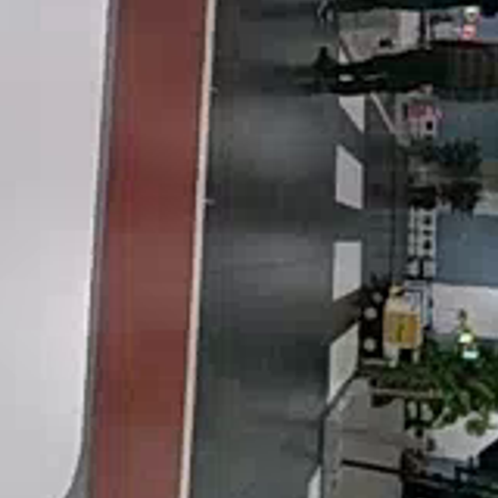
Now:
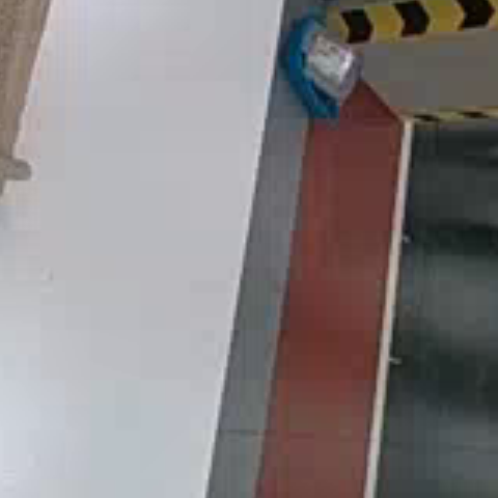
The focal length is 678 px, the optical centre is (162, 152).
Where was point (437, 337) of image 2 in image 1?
[243, 172]
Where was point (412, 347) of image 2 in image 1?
[223, 185]
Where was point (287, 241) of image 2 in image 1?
[107, 105]
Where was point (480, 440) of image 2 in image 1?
[282, 254]
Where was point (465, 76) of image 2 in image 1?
out of view
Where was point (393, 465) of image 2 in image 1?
[213, 289]
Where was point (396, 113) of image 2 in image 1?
out of view
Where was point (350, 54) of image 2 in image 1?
out of view
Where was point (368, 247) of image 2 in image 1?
[182, 101]
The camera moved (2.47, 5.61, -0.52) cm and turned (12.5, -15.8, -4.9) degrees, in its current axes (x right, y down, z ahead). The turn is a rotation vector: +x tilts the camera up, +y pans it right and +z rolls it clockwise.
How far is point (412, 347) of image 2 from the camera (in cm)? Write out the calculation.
Same point in image 1: (223, 185)
Lens distortion: small
Without the rotation = (223, 185) rotated by (-12.5, 15.8, 4.9) degrees = (418, 360)
Parallax in y = 360 - 347 = 13 px
Pixels from centre = 360 - 152 = 208 px
Depth = (focal length * move down - pixels from centre * move ahead) / parallax = (678 * 5.61 - 208 * (-0.52)) / 13 = (3803.58 - (-108.16)) / 13 = 3911.74 / 13 = 300.9 cm
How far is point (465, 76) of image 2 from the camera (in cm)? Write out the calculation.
Same point in image 1: out of view, so can't triangulate
Depth by eye ≈ 240.3 cm
